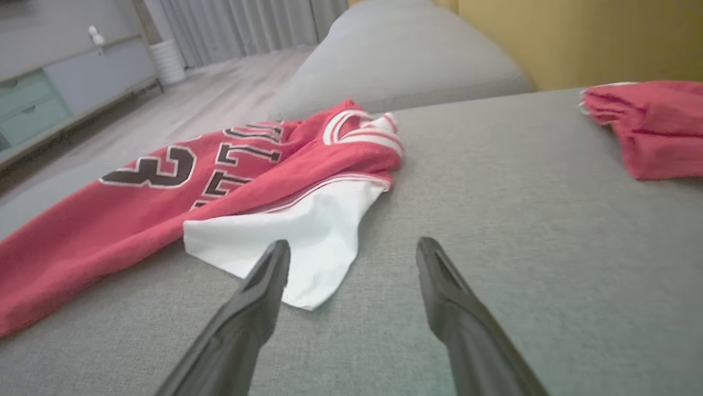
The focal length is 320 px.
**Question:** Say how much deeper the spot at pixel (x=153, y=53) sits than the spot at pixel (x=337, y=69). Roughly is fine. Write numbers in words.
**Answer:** Two hundred eighteen centimetres

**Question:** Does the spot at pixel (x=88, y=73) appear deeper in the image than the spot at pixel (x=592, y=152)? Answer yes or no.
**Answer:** Yes

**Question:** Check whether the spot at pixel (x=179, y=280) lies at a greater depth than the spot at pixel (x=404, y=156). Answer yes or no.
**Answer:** No

